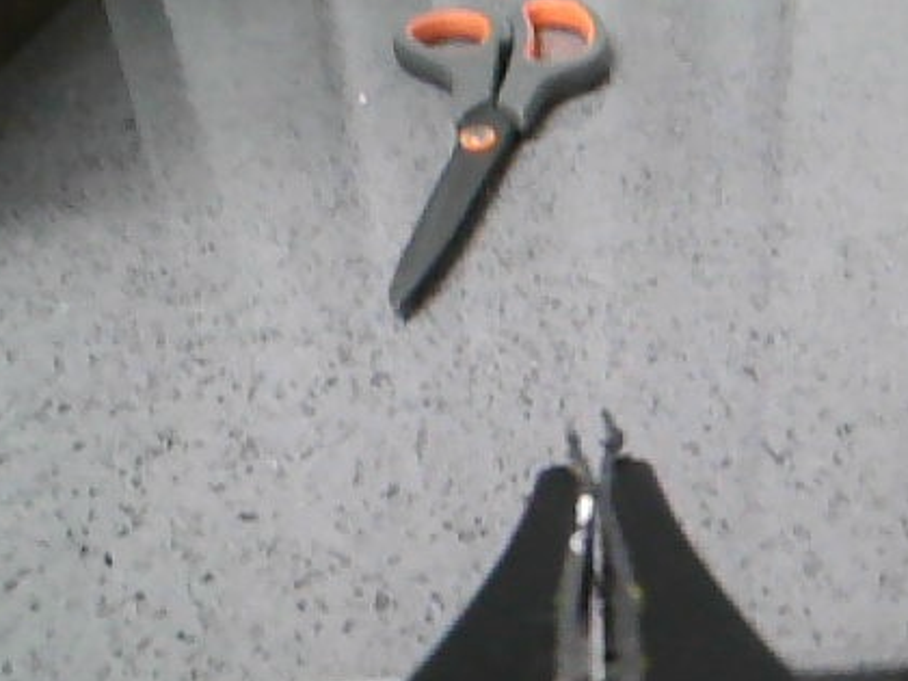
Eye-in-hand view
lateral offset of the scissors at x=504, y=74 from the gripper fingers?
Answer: left 2.8 cm
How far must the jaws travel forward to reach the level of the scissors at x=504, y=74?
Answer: 26.4 cm
